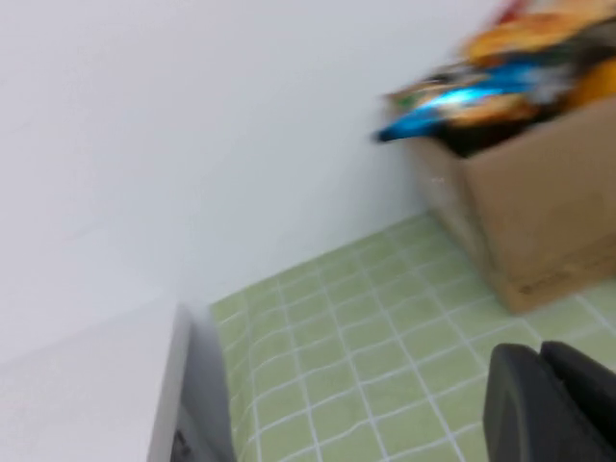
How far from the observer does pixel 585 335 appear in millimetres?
460

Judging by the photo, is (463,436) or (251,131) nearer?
(463,436)

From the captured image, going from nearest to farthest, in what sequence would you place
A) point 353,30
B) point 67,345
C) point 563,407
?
point 563,407
point 353,30
point 67,345

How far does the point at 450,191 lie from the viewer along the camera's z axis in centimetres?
49.6

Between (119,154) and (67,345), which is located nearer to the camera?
(119,154)

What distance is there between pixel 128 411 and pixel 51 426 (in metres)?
0.101

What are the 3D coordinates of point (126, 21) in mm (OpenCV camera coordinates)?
(-175, -214, 574)

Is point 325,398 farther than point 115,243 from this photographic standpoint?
No

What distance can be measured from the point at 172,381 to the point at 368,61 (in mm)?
398

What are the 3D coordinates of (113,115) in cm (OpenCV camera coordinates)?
(-20.2, -13.1, 61.6)

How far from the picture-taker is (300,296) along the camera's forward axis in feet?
2.181

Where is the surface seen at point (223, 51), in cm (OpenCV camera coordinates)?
(-8.3, -19.3, 59.7)

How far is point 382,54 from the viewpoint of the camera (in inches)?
24.30

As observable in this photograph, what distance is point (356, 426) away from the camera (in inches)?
18.59

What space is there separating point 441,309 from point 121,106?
0.386m

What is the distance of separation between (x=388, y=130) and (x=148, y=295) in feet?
1.283

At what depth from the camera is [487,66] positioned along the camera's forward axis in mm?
472

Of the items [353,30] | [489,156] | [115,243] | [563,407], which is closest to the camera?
[563,407]

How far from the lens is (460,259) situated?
605 mm

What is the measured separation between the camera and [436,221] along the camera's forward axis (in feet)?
2.235

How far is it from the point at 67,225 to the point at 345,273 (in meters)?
0.322

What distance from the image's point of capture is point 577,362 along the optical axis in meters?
0.101

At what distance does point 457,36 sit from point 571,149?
0.248 m
